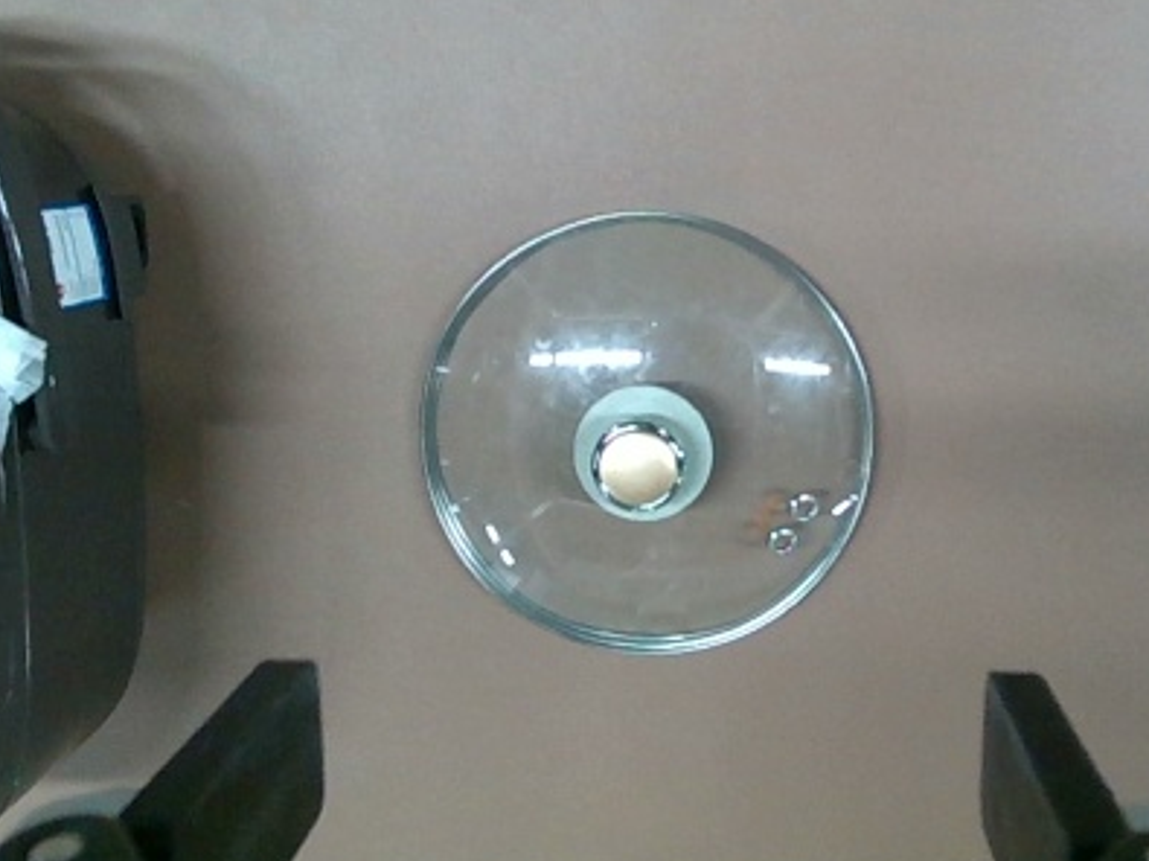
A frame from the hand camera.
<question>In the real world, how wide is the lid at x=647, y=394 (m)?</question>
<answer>0.240 m</answer>
